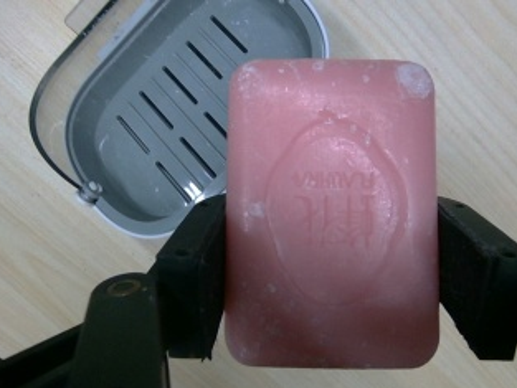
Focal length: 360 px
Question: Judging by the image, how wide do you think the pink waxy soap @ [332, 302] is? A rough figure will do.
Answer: I'd say 5 centimetres.

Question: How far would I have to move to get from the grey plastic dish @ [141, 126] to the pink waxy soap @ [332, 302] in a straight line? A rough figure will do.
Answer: ~13 centimetres

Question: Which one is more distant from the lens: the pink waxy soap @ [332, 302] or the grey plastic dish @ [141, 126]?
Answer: The grey plastic dish is the more distant one.

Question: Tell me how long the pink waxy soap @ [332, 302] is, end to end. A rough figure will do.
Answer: close to 7 centimetres

